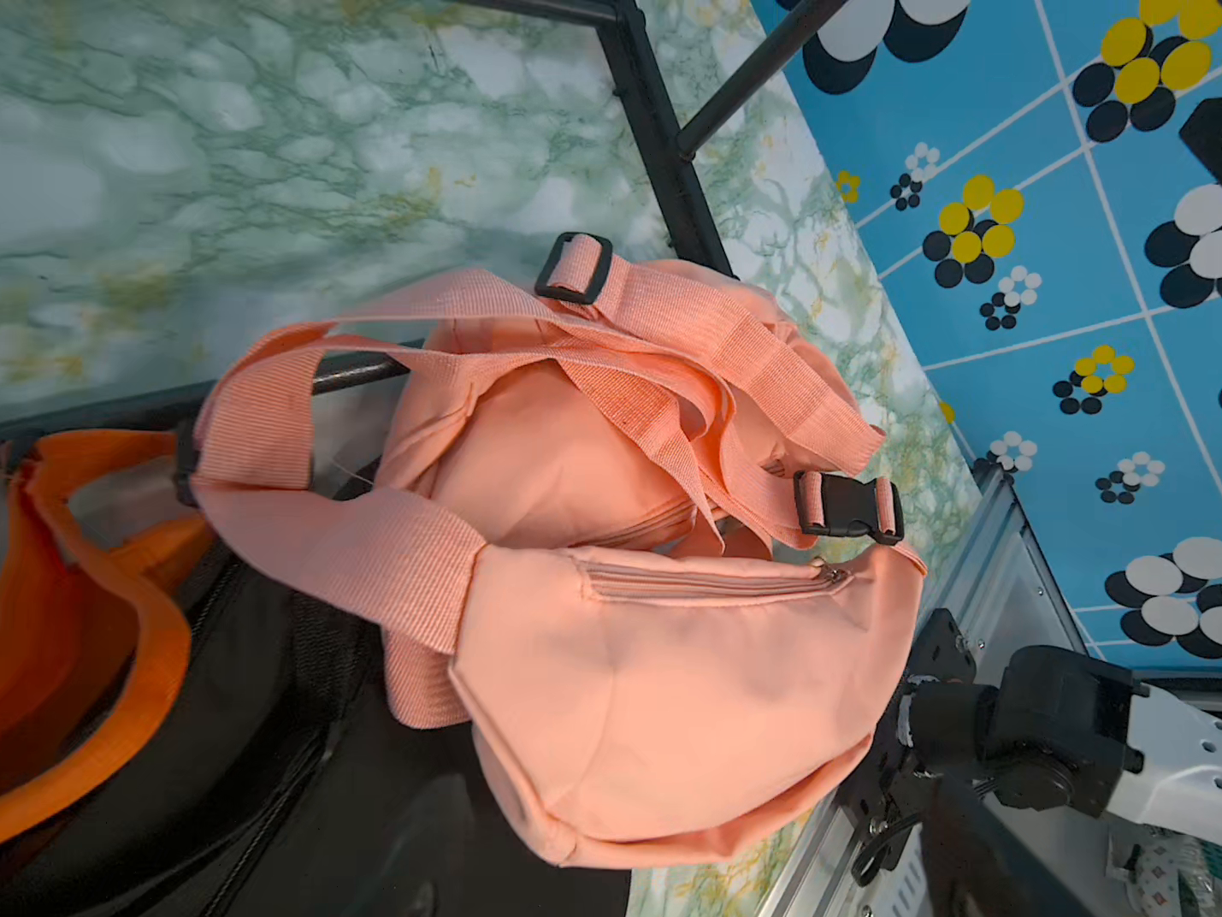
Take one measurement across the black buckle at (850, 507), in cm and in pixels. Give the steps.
True span ≈ 6.2 cm
Edges: (795, 501), (903, 514)
Apparent span = √((903 − 795)² + (514 − 501)²) = 109 px
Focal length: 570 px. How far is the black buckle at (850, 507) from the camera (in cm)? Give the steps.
Depth = focal length × true span ÷ apparent span = 570 × 6.2 ÷ 109 = 32.4 cm
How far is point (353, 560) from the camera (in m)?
0.176
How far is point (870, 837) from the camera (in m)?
0.077
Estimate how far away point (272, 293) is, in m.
0.255
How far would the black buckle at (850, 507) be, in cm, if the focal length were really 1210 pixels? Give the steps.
Depth = focal length × true span ÷ apparent span = 1210 × 6.2 ÷ 109 = 68.8 cm
